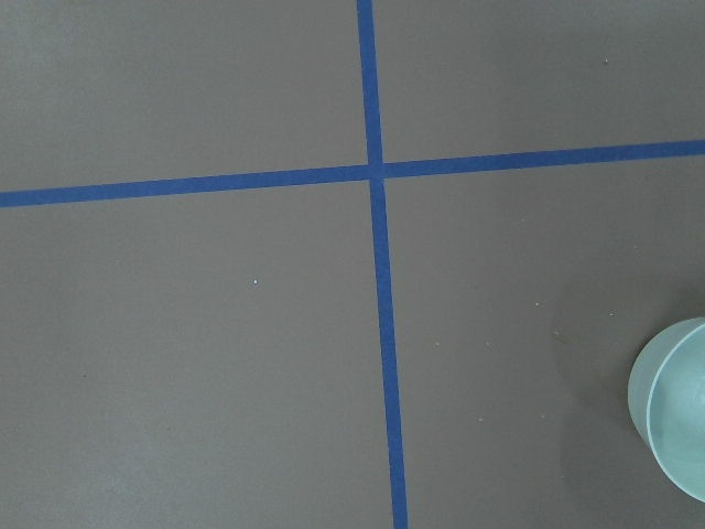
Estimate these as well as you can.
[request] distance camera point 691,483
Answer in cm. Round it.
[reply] 33 cm, roughly.
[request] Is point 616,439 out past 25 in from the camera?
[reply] No
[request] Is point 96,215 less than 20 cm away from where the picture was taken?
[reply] No
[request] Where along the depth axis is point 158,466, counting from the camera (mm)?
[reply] I'd say 360 mm.
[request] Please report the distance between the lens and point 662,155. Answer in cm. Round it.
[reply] The camera is 34 cm from point 662,155.
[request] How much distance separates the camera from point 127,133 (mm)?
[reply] It's roughly 345 mm from the lens.
